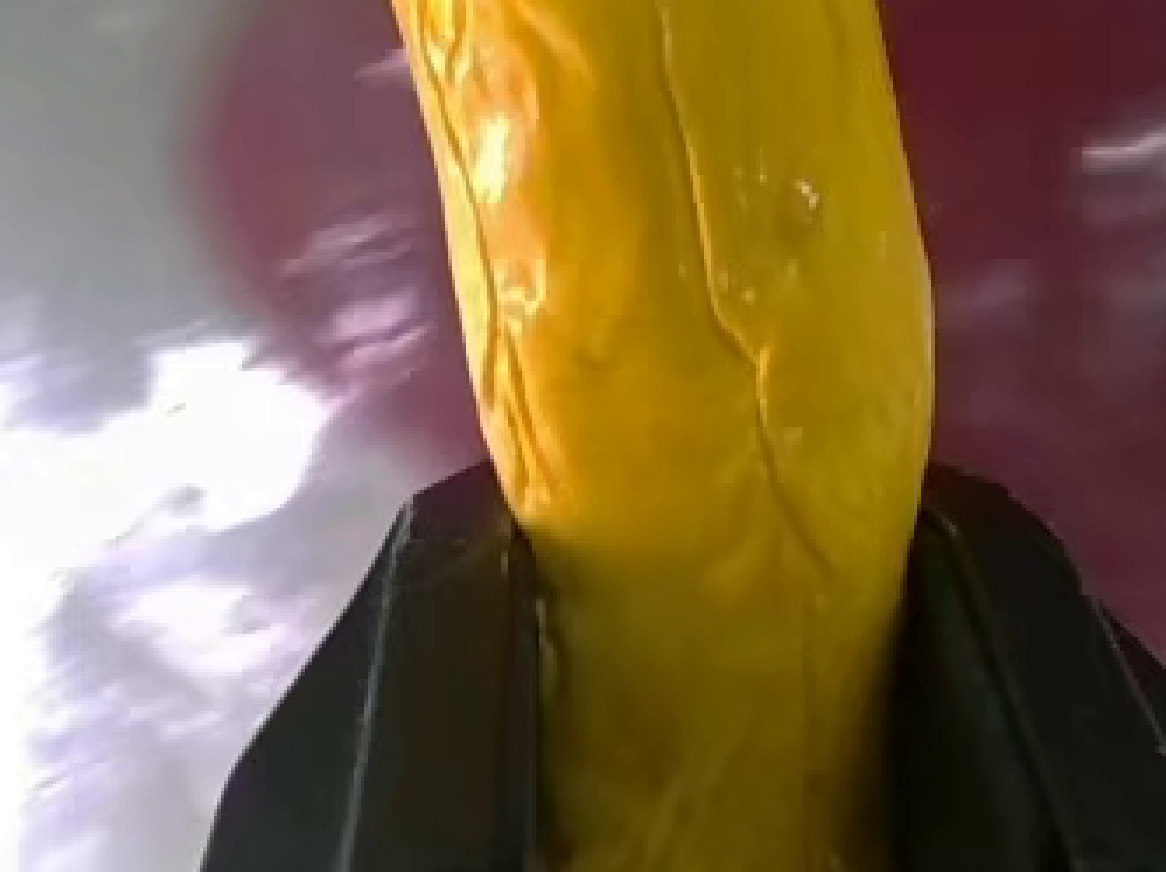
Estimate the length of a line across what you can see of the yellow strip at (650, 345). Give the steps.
True size ~ 2.5 cm
Endpoints: (469, 381), (930, 292)
Size in pixels = sqrt((930 - 469)**2 + (381 - 292)**2) = 470 px
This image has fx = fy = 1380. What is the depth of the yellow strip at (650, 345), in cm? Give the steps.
Depth = focal length * true size / size in pixels = 1380 * 2.5 / 470 = 7.3 cm
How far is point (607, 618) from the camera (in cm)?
7.3
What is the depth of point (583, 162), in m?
0.068
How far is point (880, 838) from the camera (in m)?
0.079
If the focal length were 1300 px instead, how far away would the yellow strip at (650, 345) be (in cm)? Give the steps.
Depth = focal length * true size / size in pixels = 1300 * 2.5 / 470 = 6.9 cm
